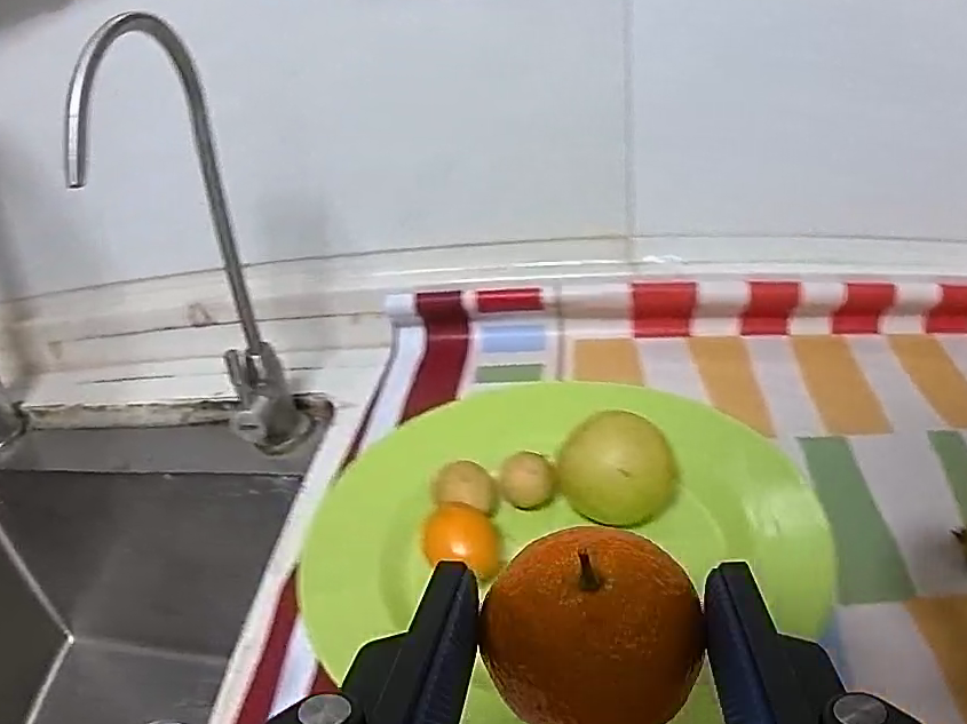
**Question:** Not the length, the width: how wide is the large green fruit located at column 613, row 462? (in inches)
**Answer:** 1.9 inches

**Question:** depth of the green plate located at column 747, row 503
(in inches)
**Answer:** 12.0 inches

**Question:** depth from camera for the large green fruit located at column 613, row 462
(in inches)
**Answer:** 11.3 inches

**Question:** Quick check: how far is the green plate located at column 747, row 503 from the large green fruit located at column 613, row 462? (in inches)
**Answer:** 2.6 inches

